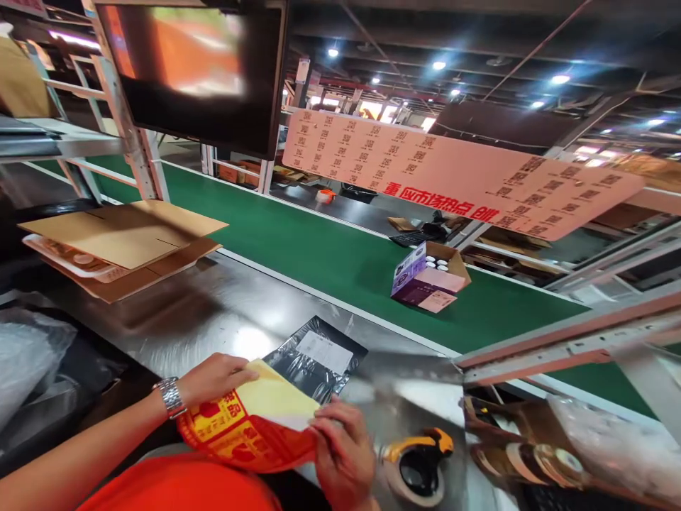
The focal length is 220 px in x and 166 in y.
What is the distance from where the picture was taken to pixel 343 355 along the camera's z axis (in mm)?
592

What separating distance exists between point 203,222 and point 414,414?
1.04 meters

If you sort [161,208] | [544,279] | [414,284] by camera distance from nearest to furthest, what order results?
1. [161,208]
2. [414,284]
3. [544,279]

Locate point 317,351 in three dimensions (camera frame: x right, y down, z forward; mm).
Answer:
(-64, 324, 578)

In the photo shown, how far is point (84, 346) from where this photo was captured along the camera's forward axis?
23.27 inches

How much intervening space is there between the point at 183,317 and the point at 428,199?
3.297 feet

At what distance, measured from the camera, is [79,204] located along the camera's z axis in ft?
2.94

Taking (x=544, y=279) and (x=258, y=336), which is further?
(x=544, y=279)

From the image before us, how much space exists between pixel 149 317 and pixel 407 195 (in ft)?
3.48

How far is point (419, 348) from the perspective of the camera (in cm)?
92.4

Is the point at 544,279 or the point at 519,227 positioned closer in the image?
the point at 519,227

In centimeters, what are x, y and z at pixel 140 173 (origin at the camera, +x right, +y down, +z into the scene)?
(-78.9, -43.2, 72.4)

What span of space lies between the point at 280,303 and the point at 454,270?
2.556 feet

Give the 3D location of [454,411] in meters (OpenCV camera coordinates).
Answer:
(0.323, 0.615, 0.772)

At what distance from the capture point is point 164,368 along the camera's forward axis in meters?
0.54

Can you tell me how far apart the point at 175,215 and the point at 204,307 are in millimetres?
520

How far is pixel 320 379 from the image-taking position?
0.53m

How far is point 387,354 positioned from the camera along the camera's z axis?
0.84 m

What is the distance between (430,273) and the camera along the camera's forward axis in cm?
101.3

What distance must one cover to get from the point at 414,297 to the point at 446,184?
0.76 metres

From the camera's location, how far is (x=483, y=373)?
85.8 centimetres

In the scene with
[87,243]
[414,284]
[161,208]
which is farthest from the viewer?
[414,284]

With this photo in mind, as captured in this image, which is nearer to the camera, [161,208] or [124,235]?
[124,235]
